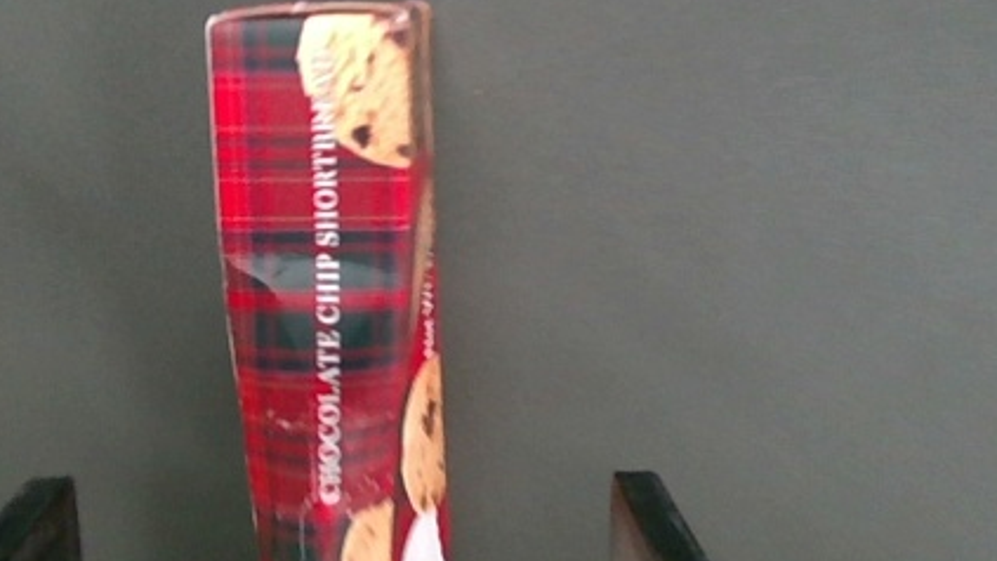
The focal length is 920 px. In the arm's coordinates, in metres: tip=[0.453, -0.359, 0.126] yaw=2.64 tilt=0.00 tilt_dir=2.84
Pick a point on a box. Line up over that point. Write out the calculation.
Box: at (328, 314)
Where the gripper would land: (346, 408)
Gap right in the image ≈ -0.003 m
Gap up in the image ≈ 0.021 m
Image right, in the arm's axes = (cos(yaw), sin(yaw)) = (cos(2.64), sin(2.64)) = (-0.877, 0.481)
Image up, in the arm's axes = (-sin(yaw), cos(yaw)) = (-0.481, -0.877)
Move = gap right * image right + gap up * image up = -0.003 * (-0.877, 0.481) + 0.021 * (-0.481, -0.877) = (-0.007, -0.020) m
Goal = tip + move = (0.453, -0.359) + (-0.007, -0.020) = (0.446, -0.379) m
Length of the move = sqrt((-0.007)^2 + (-0.020)^2) = 0.021 m
Already lined up (within 0.02 m)? 0.021 >= 0.02, so no
